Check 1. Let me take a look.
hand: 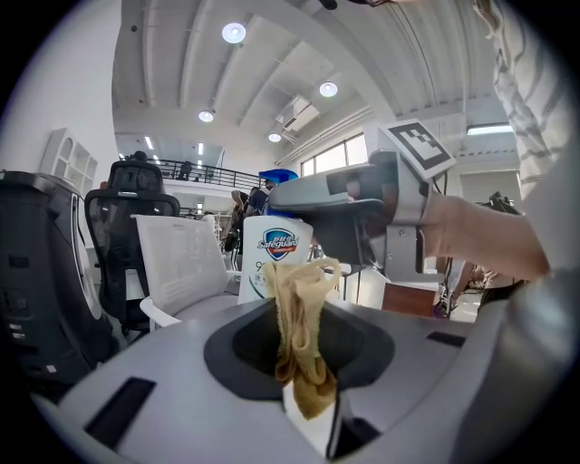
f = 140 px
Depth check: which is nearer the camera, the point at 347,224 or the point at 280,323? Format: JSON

{"result": "point at 280,323"}

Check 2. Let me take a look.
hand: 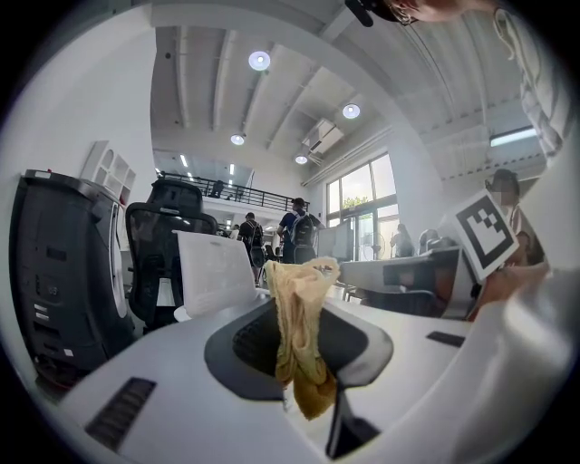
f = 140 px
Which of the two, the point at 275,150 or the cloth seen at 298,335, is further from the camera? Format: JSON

{"result": "point at 275,150"}

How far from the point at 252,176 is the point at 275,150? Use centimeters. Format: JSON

{"result_cm": 162.6}

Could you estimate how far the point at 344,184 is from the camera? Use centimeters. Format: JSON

{"result_cm": 552.7}

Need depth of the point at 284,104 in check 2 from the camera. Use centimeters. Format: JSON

{"result_cm": 364.8}

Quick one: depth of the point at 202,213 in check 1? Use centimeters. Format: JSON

{"result_cm": 477.6}

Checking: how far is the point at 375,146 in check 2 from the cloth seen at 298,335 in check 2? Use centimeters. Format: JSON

{"result_cm": 553.9}

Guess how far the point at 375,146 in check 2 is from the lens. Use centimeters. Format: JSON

{"result_cm": 381.1}

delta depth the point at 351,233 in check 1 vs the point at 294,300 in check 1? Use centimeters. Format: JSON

{"result_cm": 6.0}

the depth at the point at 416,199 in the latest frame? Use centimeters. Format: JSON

{"result_cm": 275.6}

